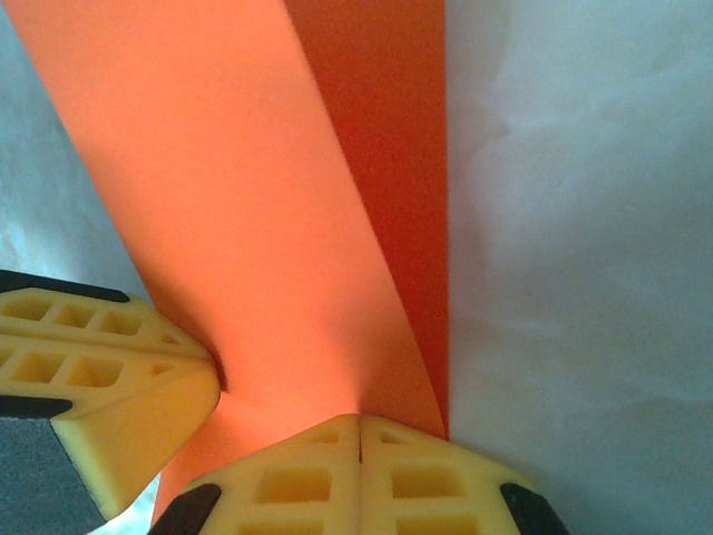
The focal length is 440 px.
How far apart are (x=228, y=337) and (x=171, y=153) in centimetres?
4.7

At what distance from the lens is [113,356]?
111mm

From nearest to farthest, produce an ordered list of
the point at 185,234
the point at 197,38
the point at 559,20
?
the point at 559,20, the point at 197,38, the point at 185,234

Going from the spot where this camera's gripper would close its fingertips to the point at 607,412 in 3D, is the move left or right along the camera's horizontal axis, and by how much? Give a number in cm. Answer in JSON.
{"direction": "right", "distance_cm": 3.5}

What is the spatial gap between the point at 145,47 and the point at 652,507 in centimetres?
11.1

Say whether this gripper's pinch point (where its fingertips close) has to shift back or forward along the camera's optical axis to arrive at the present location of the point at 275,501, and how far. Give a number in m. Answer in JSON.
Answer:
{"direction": "back", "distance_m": 0.022}

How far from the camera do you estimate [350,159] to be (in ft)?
0.233

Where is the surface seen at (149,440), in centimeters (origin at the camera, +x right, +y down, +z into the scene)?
(-5.2, 4.2, 10.9)

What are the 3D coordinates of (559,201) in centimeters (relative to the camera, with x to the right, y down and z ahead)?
(2.7, -1.0, 5.9)

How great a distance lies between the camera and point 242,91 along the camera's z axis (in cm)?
7.5

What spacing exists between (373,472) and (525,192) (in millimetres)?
48

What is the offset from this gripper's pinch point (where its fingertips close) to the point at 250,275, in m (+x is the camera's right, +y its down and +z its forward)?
(-0.024, -0.035, 0.004)

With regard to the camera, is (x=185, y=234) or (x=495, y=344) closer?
(x=495, y=344)

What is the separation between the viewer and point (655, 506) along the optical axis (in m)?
0.060

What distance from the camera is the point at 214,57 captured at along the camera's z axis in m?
0.074

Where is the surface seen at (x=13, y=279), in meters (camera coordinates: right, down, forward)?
(-0.100, 0.002, 0.126)

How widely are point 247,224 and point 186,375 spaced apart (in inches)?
1.93

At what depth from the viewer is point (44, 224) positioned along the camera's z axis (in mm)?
200

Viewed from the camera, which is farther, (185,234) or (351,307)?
(185,234)

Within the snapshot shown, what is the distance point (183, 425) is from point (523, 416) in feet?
0.292

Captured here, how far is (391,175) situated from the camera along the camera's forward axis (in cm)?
6.9

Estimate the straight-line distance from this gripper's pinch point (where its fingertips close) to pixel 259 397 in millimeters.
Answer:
34

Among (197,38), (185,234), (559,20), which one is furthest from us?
(185,234)

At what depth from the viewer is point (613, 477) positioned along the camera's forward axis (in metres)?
0.063

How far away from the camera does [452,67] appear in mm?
64

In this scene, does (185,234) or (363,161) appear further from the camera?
(185,234)
